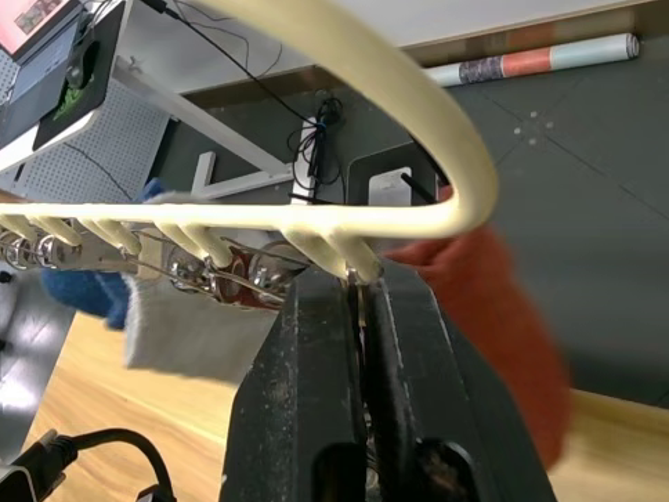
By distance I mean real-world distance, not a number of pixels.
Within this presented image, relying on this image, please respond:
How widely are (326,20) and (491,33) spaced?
1.236m

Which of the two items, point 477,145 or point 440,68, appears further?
point 440,68

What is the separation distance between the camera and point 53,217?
4.56 inches

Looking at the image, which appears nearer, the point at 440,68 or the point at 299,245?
the point at 299,245

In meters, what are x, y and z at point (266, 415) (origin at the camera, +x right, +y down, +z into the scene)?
(-0.008, 0.019, 0.064)

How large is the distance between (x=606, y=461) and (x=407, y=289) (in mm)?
263

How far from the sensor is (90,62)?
1012mm

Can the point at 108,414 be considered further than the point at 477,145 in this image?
Yes

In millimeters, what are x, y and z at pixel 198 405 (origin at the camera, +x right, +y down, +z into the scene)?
(-113, 128, 452)

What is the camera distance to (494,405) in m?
0.066

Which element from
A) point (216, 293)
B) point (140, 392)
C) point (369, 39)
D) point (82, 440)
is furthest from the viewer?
point (140, 392)

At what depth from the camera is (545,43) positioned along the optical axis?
1.141m

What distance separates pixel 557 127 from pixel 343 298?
1147 millimetres

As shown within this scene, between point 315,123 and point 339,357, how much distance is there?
4.799 ft

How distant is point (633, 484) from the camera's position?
0.280 metres

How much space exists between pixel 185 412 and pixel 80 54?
86.9 cm

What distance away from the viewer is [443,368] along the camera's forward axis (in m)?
0.068

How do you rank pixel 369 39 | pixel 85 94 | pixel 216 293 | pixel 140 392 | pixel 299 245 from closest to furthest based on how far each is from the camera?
pixel 369 39 → pixel 299 245 → pixel 216 293 → pixel 140 392 → pixel 85 94

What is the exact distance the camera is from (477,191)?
6.8cm

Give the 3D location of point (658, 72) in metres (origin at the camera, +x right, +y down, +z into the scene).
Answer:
(0.605, -0.333, 1.015)

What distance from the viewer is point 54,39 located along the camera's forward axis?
1213 mm

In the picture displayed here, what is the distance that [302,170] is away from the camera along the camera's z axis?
1.431m

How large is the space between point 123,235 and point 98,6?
1.201 metres
